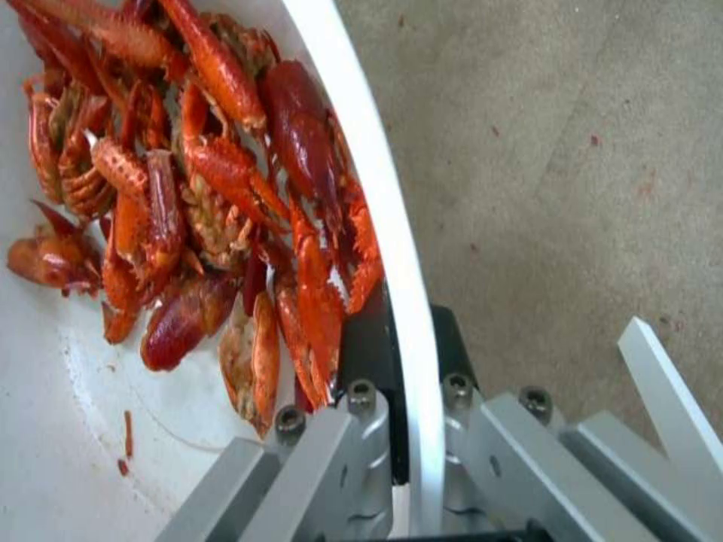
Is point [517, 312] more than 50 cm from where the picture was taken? Yep.
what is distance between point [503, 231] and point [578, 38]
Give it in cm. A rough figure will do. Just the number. 26
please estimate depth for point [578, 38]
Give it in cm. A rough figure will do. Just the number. 61
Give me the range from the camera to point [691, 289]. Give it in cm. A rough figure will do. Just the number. 63
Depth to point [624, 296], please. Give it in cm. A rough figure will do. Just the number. 65
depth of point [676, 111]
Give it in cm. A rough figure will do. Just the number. 59
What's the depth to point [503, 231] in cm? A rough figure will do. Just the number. 67
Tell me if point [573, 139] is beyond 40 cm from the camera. Yep.
